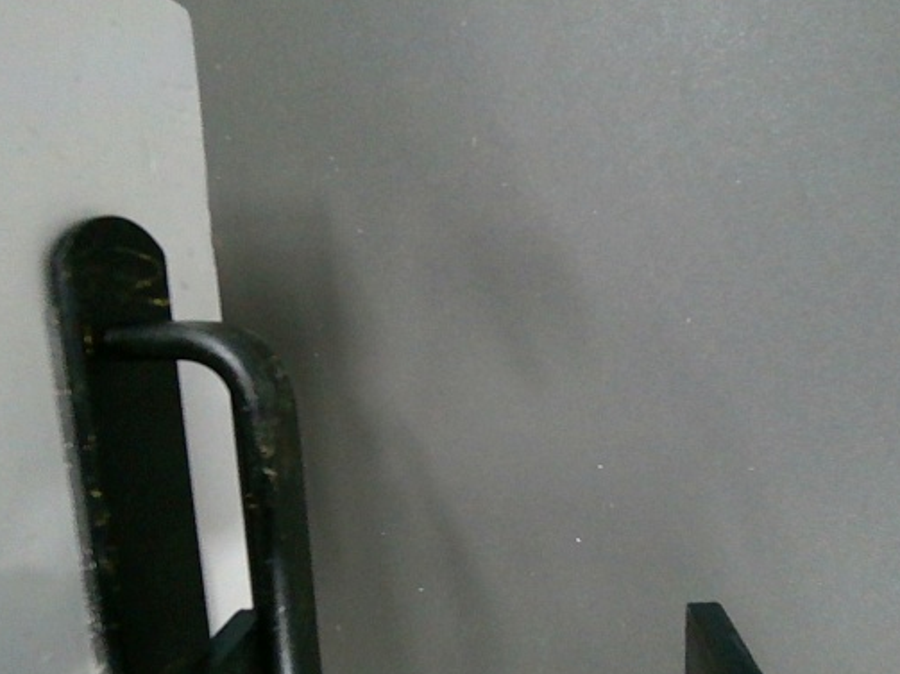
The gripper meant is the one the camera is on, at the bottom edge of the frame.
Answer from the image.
Does aligning the hand with the black bar handle at (274, 542) involve moving right? Reply YES or NO.
NO.
up or down, end-effector frame, gripper line to the black bar handle at (274, 542), how far
3.7 centimetres up.
Guess how far the black bar handle at (274, 542) is from the lens.
About 12.8 centimetres.
